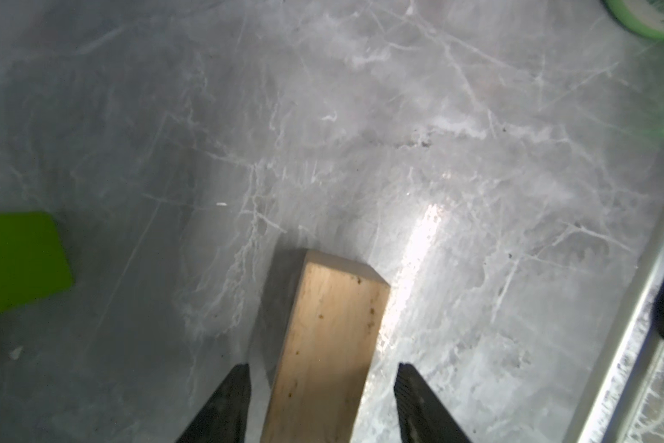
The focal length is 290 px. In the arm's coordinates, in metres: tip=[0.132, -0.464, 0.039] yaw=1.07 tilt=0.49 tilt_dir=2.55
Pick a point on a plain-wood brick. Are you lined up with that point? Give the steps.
Plain-wood brick: pixel (327, 358)
Going straight down, the gripper lands at: (334, 377)
Error right in the image ≈ -0.003 m
Error up in the image ≈ 0.009 m
Image right, in the arm's axes = (cos(yaw), sin(yaw)) = (cos(1.07), sin(1.07)) = (0.480, 0.877)
Image up, in the arm's axes = (-sin(yaw), cos(yaw)) = (-0.877, 0.480)
Move = error right · image right + error up · image up = -0.003 · (0.480, 0.877) + 0.009 · (-0.877, 0.480) = (-0.009, 0.002) m
Goal = tip + move = (0.132, -0.464) + (-0.009, 0.002) = (0.123, -0.462) m
Length of the move = √((-0.009)² + 0.002²) = 0.009 m
Lined up (within 0.02 m)? 0.009 < 0.02, so yes
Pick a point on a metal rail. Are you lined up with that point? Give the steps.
Metal rail: pixel (635, 305)
Going straight down, the gripper lands at: (334, 377)
Error right in the image ≈ 0.136 m
Error up in the image ≈ 0.013 m
Image right, in the arm's axes = (cos(yaw), sin(yaw)) = (cos(1.07), sin(1.07)) = (0.480, 0.877)
Image up, in the arm's axes = (-sin(yaw), cos(yaw)) = (-0.877, 0.480)
Move = error right · image right + error up · image up = 0.136 · (0.480, 0.877) + 0.013 · (-0.877, 0.480) = (0.054, 0.126) m
Goal = tip + move = (0.132, -0.464) + (0.054, 0.126) = (0.186, -0.338) m
Length of the move = √(0.054² + 0.126²) = 0.137 m
Lined up (within 0.02 m)? 0.137 ≥ 0.02, so no
